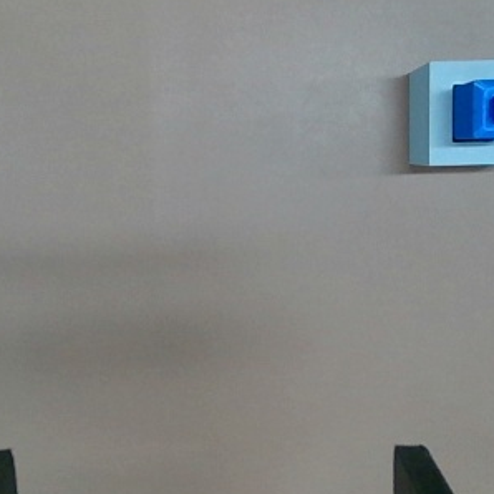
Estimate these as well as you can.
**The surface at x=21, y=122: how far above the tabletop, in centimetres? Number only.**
0.0

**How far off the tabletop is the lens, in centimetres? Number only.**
64.3

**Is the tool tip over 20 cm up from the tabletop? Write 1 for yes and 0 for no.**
1.

